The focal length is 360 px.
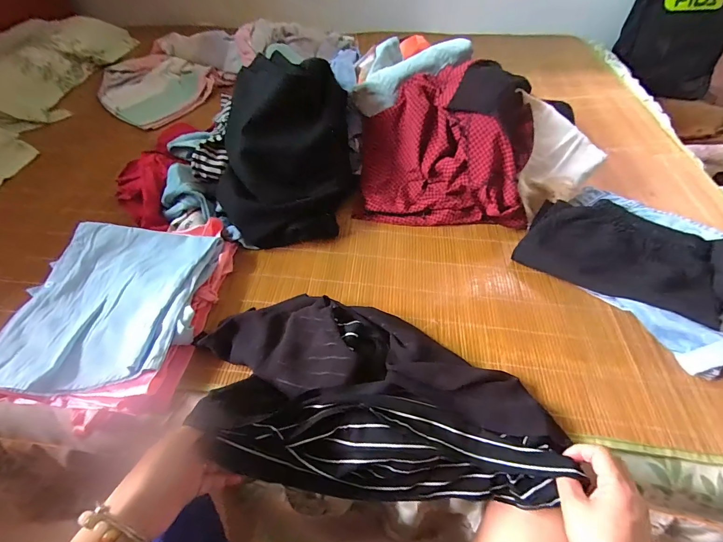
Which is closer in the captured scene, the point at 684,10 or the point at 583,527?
the point at 583,527

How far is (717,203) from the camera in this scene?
0.663 metres

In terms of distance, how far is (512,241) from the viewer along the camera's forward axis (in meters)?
0.632

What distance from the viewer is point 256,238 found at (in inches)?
24.61

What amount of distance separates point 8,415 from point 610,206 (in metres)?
0.954

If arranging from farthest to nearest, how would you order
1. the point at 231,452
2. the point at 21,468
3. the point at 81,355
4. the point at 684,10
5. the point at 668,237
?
the point at 684,10 > the point at 21,468 > the point at 668,237 > the point at 81,355 > the point at 231,452

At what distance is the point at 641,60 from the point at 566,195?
1.072 metres

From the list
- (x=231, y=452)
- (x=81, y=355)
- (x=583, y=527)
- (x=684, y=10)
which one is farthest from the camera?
(x=684, y=10)

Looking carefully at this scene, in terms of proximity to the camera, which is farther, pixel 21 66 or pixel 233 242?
pixel 21 66

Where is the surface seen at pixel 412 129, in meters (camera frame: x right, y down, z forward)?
(0.093, -0.261, 0.666)

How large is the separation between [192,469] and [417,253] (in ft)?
1.446

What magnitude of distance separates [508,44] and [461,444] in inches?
50.86

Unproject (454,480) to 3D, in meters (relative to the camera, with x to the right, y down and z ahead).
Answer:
(0.109, 0.247, 0.426)

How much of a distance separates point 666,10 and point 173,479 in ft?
5.808

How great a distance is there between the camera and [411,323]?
523mm

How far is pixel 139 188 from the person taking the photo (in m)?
0.669

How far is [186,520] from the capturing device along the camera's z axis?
16.26 inches

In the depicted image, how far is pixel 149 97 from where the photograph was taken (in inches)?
41.31

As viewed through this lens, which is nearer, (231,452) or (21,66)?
(231,452)

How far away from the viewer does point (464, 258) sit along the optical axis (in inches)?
24.08

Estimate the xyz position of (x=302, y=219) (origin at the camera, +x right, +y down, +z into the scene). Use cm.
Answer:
(-10.7, -9.4, 65.9)

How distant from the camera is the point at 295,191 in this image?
2.146 feet

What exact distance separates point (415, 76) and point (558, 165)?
30.7 cm
